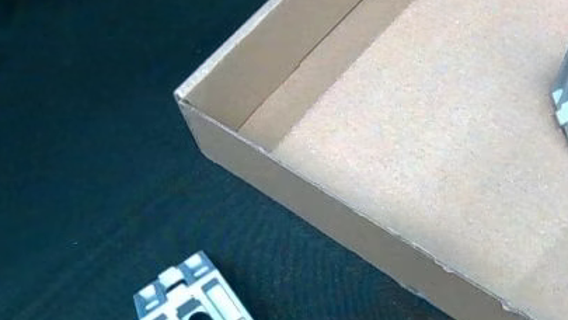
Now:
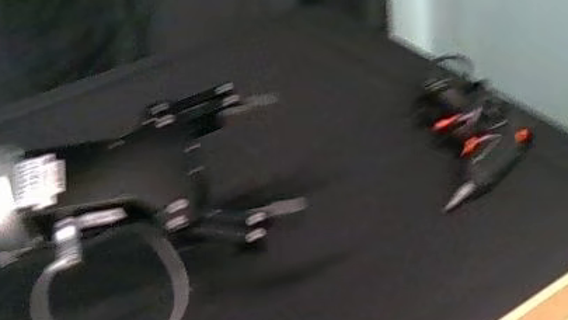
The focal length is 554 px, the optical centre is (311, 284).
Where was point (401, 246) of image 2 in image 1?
out of view
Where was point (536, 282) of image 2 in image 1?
out of view
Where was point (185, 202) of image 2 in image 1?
out of view
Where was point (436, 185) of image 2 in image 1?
out of view
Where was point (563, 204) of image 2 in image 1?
out of view
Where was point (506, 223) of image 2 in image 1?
out of view
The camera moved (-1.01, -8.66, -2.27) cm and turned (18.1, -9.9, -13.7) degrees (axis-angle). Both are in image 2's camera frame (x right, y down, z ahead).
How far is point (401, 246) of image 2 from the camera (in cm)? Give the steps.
Same point in image 1: out of view, so can't triangulate
Depth ≈ 41.2 cm
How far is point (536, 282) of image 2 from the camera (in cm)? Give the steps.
Same point in image 1: out of view, so can't triangulate
Depth ≈ 37.5 cm
